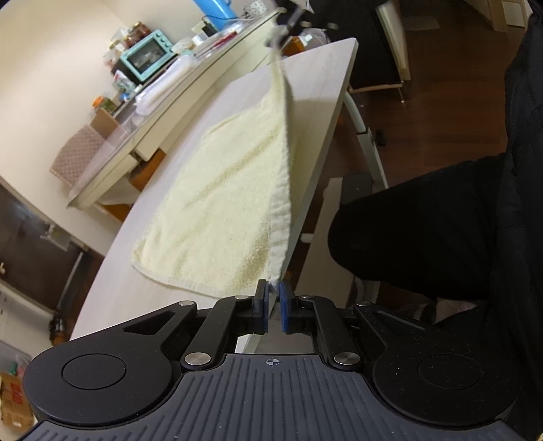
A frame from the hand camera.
Question: Please tell me the depth of the towel at 217,203 as seen from the camera.
[A] 56.5 centimeters [B] 121.6 centimeters [C] 26.3 centimeters
Answer: C

Question: For this image, is the camera closer to the table at 326,77 or not, when compared with the point at 447,249?
[A] No [B] Yes
Answer: A

Question: Depth order question: does the point at 460,90 come after the point at 458,300 going away from the camera?
[A] No [B] Yes
Answer: B

Question: Estimate how far from the lens the point at 342,79 is.
[A] 55.1 centimeters [B] 28.0 centimeters
Answer: B

Question: With the point at 236,148 as zero, what's the depth of the point at 183,45?
[A] 145.7 centimeters [B] 71.1 centimeters
Answer: B

